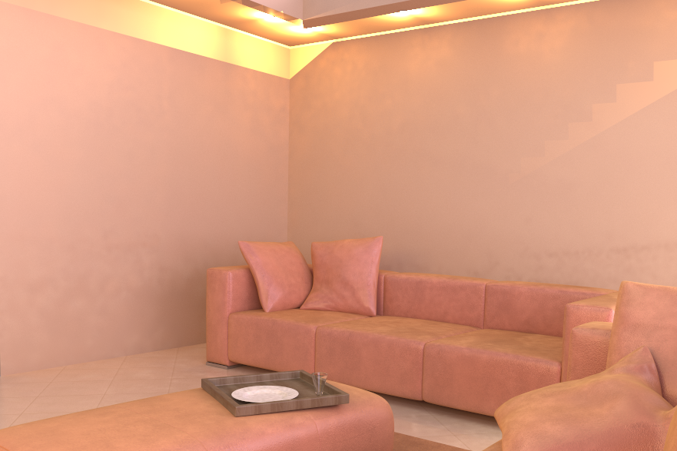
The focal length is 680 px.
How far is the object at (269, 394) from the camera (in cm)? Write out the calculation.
Edge pixels: (231, 394), (298, 394)
Actual span ~ 24.5 cm
Span in pixels = 298 - 231 = 67 px
Distance from the camera = focal length * actual span / span in pixels = 680 * 24.5 / 67 = 248.7 cm
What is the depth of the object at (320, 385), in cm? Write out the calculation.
Edge pixels: (319, 372), (319, 395)
Actual span ~ 8.5 cm
Span in pixels = 395 - 372 = 23 px
Distance from the camera = focal length * actual span / span in pixels = 680 * 8.5 / 23 = 251.3 cm
